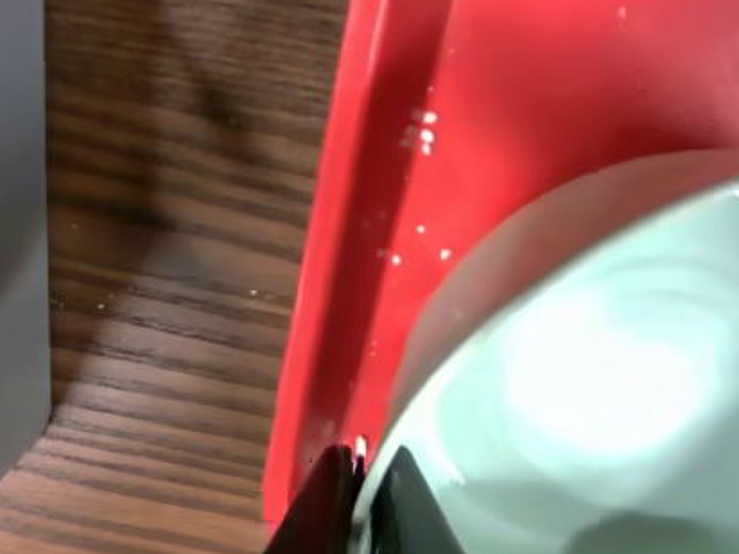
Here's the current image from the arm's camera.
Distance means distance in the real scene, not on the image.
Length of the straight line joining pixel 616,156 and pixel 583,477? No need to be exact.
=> Roughly 69 millimetres
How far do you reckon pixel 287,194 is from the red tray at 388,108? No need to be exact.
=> Roughly 25 millimetres
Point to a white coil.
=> I don't see the white coil anywhere in the frame.
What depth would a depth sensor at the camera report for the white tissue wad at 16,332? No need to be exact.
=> There isn't a white tissue wad in this view.
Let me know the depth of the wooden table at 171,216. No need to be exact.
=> Roughly 110 millimetres
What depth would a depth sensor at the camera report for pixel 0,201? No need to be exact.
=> Roughly 95 millimetres
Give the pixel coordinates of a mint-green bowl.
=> 657,359
